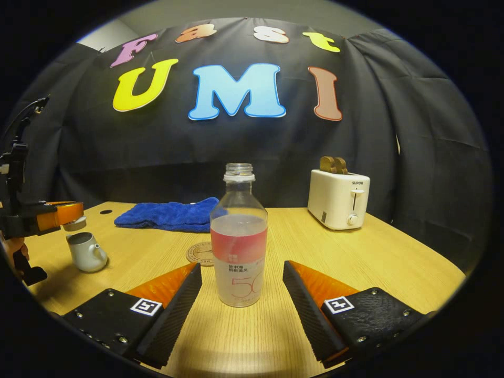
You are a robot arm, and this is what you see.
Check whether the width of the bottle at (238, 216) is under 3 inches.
yes

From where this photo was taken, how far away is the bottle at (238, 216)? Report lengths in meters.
approx. 0.138 meters

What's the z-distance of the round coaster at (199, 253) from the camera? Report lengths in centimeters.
approx. 30.3 centimeters

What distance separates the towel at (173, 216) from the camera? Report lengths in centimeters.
approx. 44.7 centimeters

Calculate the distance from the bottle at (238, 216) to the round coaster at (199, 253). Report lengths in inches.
approx. 8.5 inches

